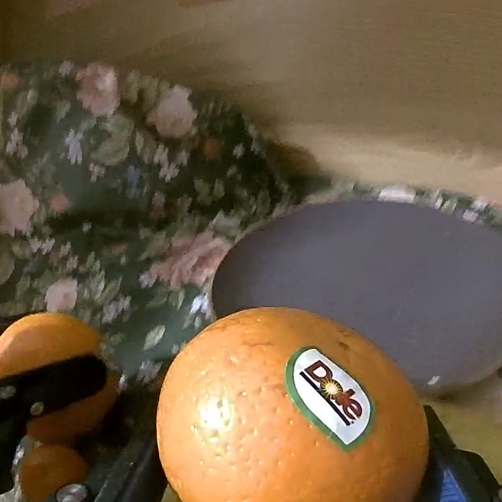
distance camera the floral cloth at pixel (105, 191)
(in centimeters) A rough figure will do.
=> about 32 cm
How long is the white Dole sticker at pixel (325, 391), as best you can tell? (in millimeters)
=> about 21 mm
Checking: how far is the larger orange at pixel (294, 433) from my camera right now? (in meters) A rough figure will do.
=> about 0.08 m
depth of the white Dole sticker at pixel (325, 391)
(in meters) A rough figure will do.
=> about 0.08 m
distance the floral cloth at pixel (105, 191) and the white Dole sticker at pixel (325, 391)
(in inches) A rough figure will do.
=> about 12 in
